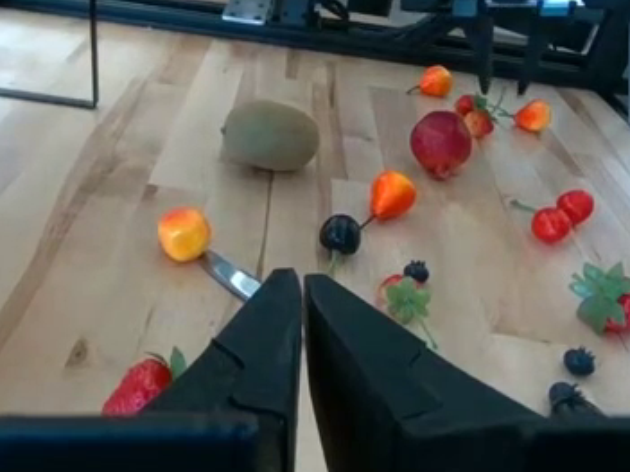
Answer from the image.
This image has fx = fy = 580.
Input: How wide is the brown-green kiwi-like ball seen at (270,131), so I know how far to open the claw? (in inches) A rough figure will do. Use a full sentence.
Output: Edge to edge, the brown-green kiwi-like ball seen at (270,131) spans 3 in.
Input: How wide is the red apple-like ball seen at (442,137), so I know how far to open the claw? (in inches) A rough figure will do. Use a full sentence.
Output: Edge to edge, the red apple-like ball seen at (442,137) spans 2 in.
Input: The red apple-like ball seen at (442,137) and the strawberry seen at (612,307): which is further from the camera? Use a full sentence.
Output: Between the red apple-like ball seen at (442,137) and the strawberry seen at (612,307), the one lying at greater depth is the red apple-like ball.
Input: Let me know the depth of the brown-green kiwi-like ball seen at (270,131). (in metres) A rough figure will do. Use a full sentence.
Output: Measured from the camera, the brown-green kiwi-like ball seen at (270,131) is 0.42 m away.
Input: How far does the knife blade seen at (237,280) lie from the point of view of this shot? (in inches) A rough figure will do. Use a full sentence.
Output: The knife blade seen at (237,280) has a depth from the camera of 13 in.
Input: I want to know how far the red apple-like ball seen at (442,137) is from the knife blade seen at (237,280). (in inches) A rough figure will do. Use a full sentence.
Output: The red apple-like ball seen at (442,137) and the knife blade seen at (237,280) are 9 in apart.
